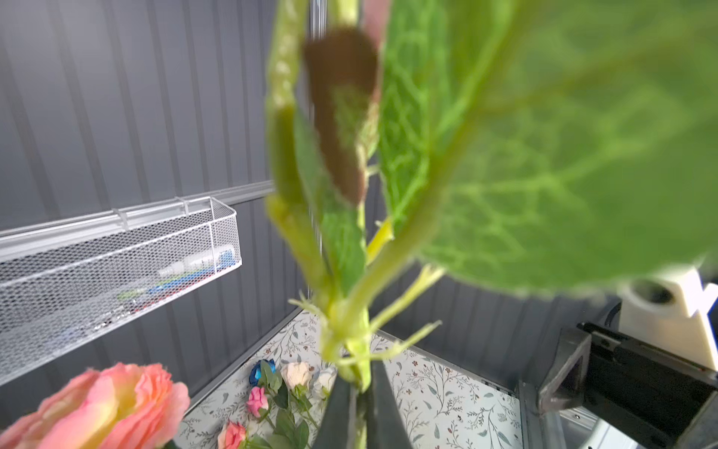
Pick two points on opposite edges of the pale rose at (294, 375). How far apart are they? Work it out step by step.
Physical size: about 6.8 cm
Endpoints: (283, 378), (310, 372)
Size in the image = sqrt((310 - 283)^2 + (378 - 372)^2) = 28 px
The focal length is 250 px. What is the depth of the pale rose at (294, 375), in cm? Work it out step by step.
Depth = focal length * physical size / size in the image = 250 * 6.8 / 28 = 60.7 cm
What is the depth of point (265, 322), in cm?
82.6
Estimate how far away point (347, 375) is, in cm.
8.1
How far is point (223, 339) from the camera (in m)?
0.691
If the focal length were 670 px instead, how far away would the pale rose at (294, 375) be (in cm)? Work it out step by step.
Depth = focal length * physical size / size in the image = 670 * 6.8 / 28 = 162.7 cm
